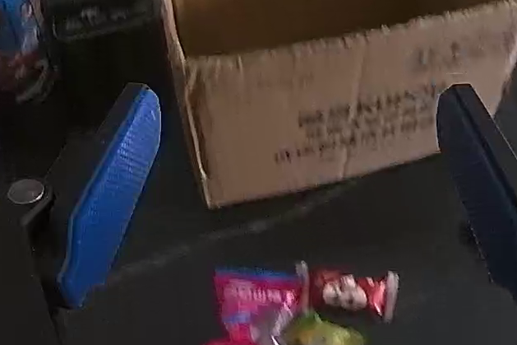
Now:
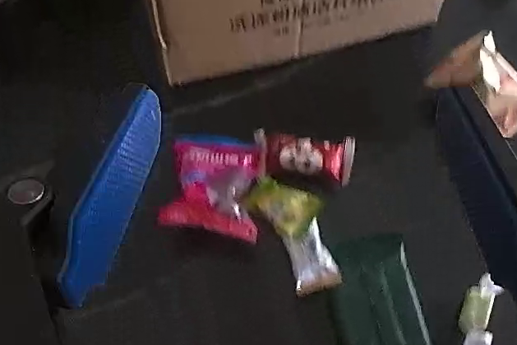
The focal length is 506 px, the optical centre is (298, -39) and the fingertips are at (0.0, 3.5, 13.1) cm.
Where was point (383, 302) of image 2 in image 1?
out of view
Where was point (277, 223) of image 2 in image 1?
out of view
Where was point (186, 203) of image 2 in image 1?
[229, 342]
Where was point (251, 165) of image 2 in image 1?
[294, 300]
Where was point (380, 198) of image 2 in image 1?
[420, 330]
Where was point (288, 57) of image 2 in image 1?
[331, 179]
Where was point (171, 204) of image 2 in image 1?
[214, 342]
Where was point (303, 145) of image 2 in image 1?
[347, 281]
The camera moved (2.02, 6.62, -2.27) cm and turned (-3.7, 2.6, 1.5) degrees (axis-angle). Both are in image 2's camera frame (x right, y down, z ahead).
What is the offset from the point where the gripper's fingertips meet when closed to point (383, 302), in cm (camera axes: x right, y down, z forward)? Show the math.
Match in image 1: out of view, so can't triangulate
Depth by eye ≈ 23.4 cm
Right of the camera ≈ 4.8 cm
Down from the camera ≈ 19.0 cm
From the fingertips = (right, down, depth) - fingertips = (4.8, 19.0, 23.4) - (0.0, 3.5, 13.1) = (4.8, 15.5, 10.3) cm
Between the fingers? no
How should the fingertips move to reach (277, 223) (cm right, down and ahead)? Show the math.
Match in image 1: out of view, so can't triangulate
Depth by eye ≈ 27.3 cm
Right of the camera ≈ -1.2 cm
Down from the camera ≈ 15.6 cm
From the fingertips = (right, down, depth) - fingertips = (-1.2, 15.6, 27.3) - (0.0, 3.5, 13.1) = (-1.2, 12.1, 14.2) cm
Between the fingers? no
